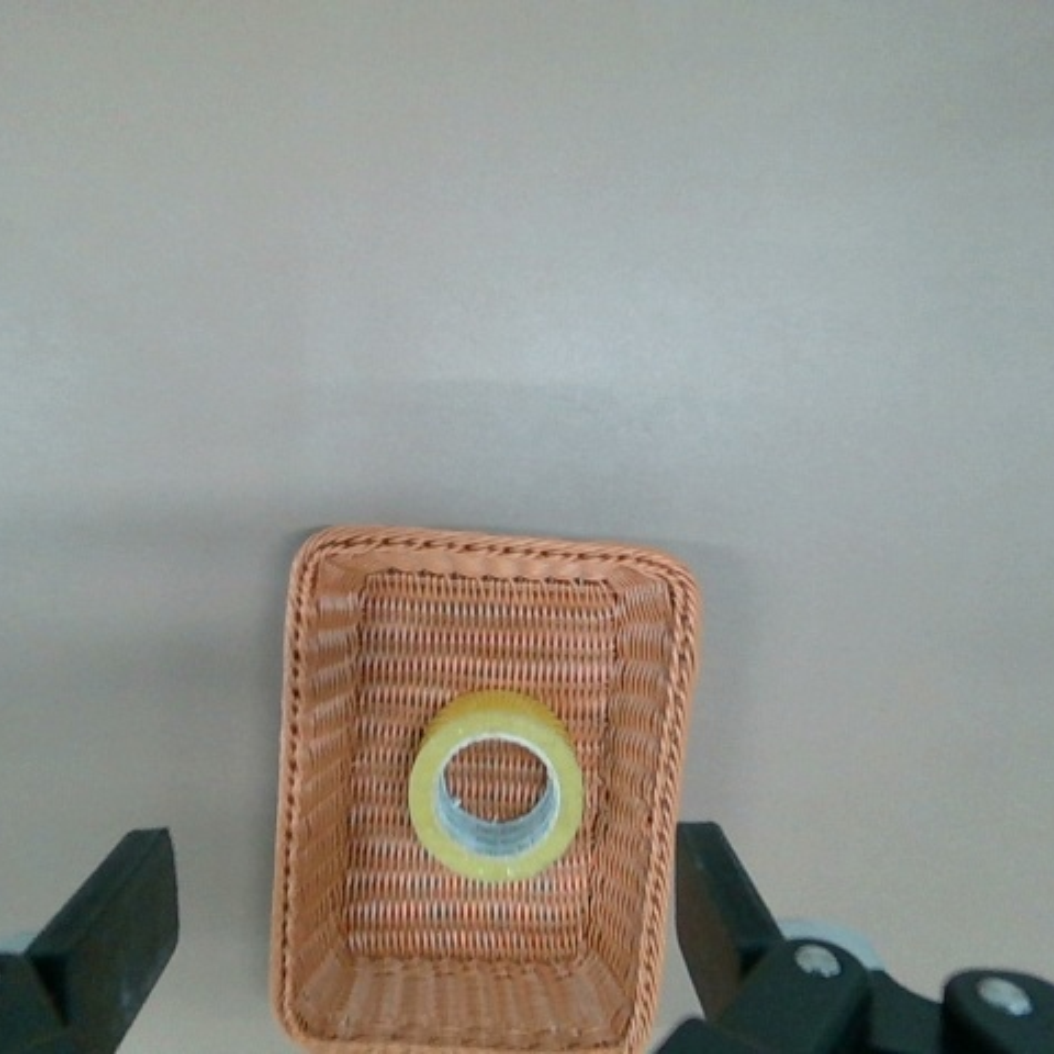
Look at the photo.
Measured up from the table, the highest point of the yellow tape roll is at 5 cm.
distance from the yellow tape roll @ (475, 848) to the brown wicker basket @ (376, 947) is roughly 12 cm
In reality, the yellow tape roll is 11 cm wide.
